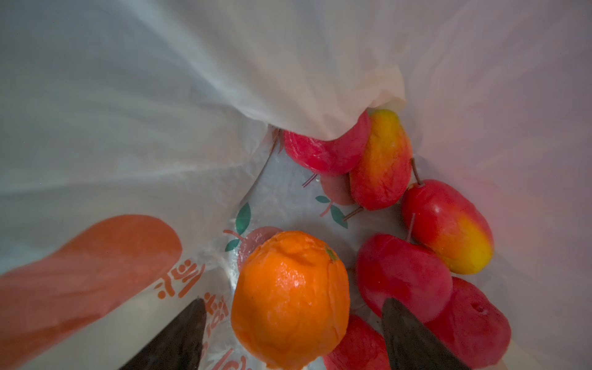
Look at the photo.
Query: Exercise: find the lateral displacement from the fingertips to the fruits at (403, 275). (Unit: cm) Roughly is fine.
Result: 7 to the right
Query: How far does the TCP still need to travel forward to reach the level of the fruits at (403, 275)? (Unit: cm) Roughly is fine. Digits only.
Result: 3
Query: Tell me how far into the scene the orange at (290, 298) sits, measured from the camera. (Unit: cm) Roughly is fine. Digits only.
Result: 10
